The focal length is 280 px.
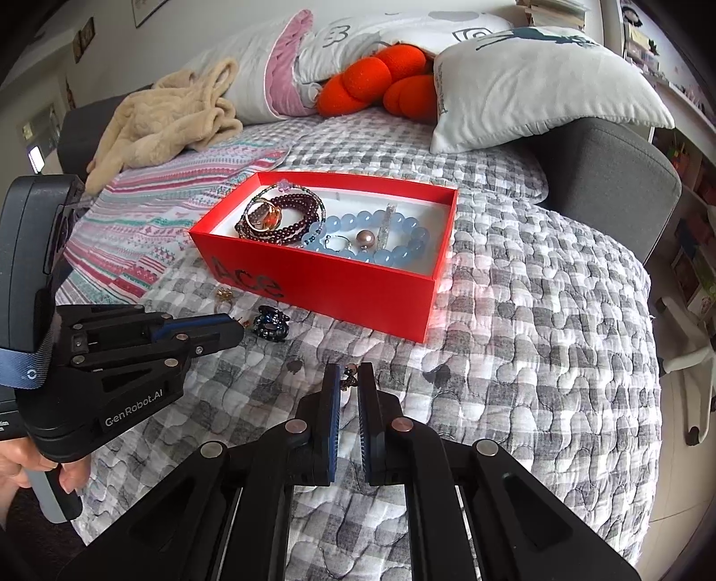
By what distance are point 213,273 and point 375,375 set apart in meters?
0.161

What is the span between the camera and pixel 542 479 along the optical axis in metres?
0.098

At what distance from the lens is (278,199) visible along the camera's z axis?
22.2 cm

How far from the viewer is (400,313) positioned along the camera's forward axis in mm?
150

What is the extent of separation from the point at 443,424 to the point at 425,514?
0.309ft

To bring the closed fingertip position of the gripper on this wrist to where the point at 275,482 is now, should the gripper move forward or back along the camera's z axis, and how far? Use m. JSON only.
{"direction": "back", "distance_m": 0.074}

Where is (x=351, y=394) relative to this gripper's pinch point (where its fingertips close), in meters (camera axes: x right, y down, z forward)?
(0.000, 0.016, 0.020)

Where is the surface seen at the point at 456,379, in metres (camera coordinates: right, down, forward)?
(0.061, 0.045, 0.146)

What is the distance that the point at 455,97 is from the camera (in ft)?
0.971

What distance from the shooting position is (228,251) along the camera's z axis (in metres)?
0.177

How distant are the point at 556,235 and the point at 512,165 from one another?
0.661 feet

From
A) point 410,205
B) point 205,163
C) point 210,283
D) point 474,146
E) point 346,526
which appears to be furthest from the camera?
point 205,163

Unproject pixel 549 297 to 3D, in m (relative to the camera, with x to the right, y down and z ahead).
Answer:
(0.154, -0.004, 0.172)

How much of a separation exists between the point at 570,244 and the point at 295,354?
27.1cm

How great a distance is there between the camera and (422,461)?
0.202ft

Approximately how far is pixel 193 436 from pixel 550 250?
1.050ft

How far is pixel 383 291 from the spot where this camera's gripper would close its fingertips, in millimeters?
47

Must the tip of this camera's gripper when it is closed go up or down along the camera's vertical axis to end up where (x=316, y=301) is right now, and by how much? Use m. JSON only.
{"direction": "up", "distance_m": 0.037}

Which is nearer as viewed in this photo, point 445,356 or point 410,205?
point 445,356

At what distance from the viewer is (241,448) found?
70 mm

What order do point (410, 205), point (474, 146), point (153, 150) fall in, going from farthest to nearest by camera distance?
point (153, 150) → point (474, 146) → point (410, 205)

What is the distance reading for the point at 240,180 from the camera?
1.417 ft

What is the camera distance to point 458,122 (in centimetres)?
31.5

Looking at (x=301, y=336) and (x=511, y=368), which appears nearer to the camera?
(x=511, y=368)

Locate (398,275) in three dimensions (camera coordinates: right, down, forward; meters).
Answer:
(0.023, -0.013, 0.128)

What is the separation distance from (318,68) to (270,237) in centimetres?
80.0

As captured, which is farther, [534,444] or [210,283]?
[210,283]
